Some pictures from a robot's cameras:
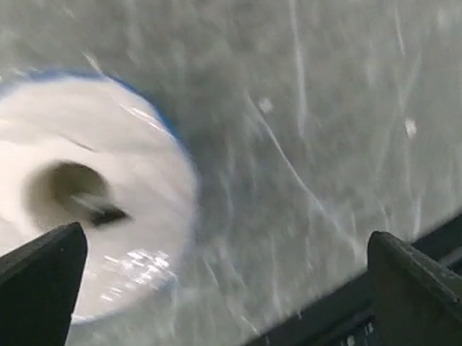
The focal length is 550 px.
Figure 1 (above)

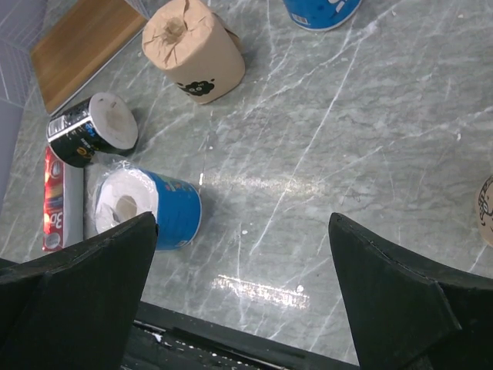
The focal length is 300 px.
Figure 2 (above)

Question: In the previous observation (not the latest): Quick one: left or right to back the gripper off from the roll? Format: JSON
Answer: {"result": "right"}

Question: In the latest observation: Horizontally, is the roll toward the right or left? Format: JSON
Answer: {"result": "left"}

